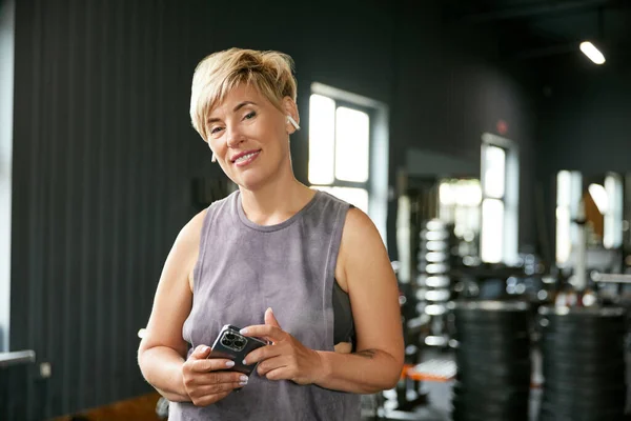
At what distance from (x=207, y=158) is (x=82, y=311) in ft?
4.89

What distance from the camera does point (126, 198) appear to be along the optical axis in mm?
4496

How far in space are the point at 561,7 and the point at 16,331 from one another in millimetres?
7883

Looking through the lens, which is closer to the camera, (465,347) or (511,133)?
(465,347)

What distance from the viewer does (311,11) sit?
252 inches

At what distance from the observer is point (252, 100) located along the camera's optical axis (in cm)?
114

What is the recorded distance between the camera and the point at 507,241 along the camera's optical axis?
37.4ft

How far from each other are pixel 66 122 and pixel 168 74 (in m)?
0.95

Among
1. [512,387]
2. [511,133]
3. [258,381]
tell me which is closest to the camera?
[258,381]

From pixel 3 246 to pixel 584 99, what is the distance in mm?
10617

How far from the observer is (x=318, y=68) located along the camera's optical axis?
6.44 m

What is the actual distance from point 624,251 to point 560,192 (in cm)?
235

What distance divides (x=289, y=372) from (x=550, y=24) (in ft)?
35.6

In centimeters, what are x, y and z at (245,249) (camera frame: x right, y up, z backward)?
(-11, -6, -115)

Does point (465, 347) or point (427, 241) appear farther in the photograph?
point (427, 241)

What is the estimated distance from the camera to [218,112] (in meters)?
1.14

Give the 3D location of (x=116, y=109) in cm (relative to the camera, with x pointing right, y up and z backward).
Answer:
(-121, 61, -441)

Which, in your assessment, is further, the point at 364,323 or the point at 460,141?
the point at 460,141

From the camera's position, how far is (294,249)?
1.13m

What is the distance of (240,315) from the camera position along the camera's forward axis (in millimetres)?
1117

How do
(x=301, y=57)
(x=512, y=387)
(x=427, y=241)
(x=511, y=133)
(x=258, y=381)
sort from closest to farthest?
(x=258, y=381) < (x=512, y=387) < (x=301, y=57) < (x=427, y=241) < (x=511, y=133)

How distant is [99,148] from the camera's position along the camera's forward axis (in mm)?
4289

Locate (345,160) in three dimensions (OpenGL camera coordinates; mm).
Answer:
(297, 496, -7191)
